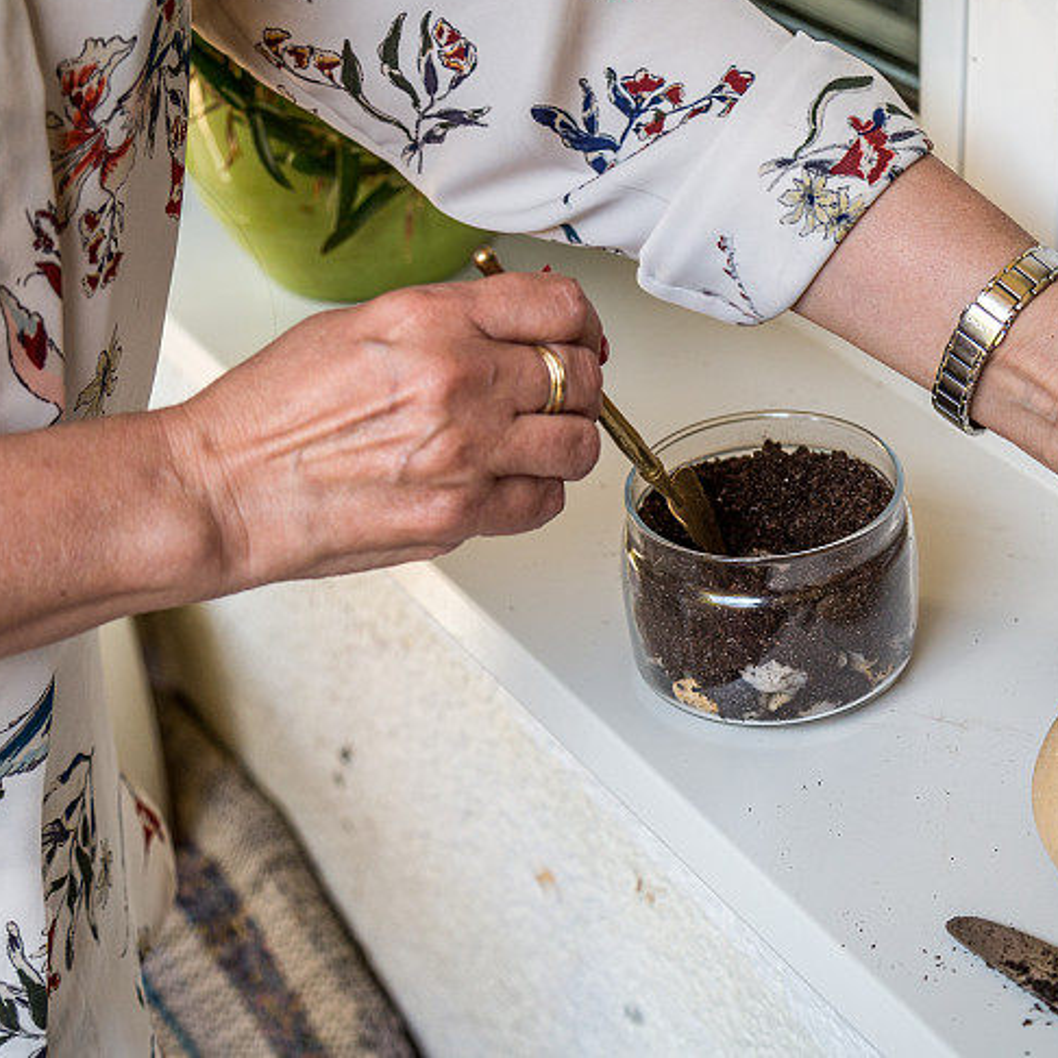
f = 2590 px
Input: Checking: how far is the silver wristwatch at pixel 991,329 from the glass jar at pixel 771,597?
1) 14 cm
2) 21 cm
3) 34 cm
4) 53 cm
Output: 1)
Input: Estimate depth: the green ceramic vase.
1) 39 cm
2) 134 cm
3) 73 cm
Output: 2)
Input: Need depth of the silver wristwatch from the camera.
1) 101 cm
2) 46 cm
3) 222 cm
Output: 1)
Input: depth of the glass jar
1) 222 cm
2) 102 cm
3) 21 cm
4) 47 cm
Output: 2)
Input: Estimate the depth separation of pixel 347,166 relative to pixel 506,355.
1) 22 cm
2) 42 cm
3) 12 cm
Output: 2)
